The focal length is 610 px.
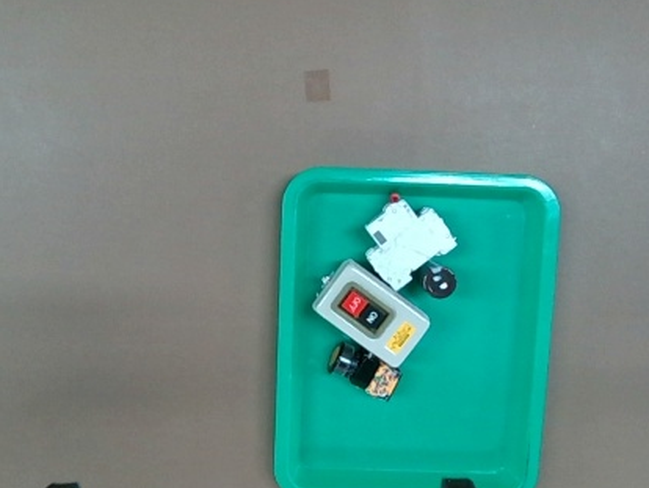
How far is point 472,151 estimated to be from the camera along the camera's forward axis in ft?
1.981

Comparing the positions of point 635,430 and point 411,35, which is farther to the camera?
point 635,430

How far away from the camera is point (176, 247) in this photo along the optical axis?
60.2 centimetres

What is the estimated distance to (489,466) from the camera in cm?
62.4

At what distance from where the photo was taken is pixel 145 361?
611mm

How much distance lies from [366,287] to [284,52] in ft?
0.786

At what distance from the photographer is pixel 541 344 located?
0.594 m

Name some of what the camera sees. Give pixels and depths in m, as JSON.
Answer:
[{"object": "green tray", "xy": [306, 333], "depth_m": 0.603}]

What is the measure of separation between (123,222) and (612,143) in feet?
1.605

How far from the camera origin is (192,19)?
585mm

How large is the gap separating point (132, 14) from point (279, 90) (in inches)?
6.25

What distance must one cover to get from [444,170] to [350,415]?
26.4 cm

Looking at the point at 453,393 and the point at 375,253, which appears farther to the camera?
the point at 453,393

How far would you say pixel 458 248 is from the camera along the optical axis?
608mm

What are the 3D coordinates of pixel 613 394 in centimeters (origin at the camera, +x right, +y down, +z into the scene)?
(29.8, 15.5, 62.8)

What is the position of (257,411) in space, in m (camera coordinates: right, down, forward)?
(-0.069, 0.173, 0.618)

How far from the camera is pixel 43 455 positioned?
2.019 ft
